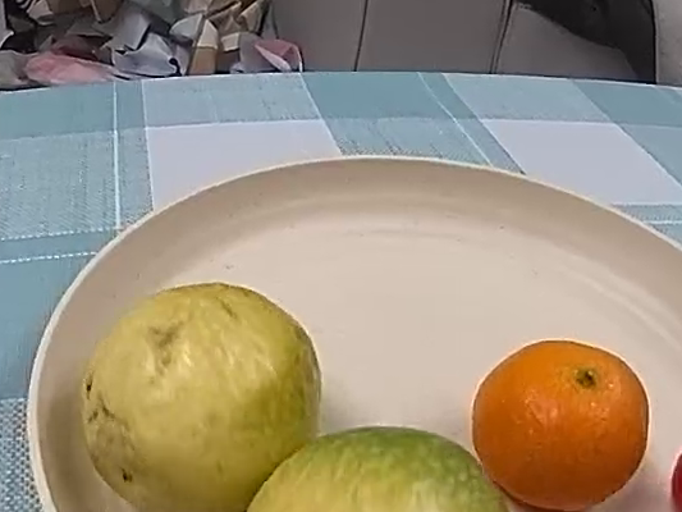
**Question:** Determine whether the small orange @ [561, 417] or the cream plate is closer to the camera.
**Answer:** The small orange

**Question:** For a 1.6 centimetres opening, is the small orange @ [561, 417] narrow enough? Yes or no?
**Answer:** No

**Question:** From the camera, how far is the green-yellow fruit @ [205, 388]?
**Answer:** 14.1 centimetres

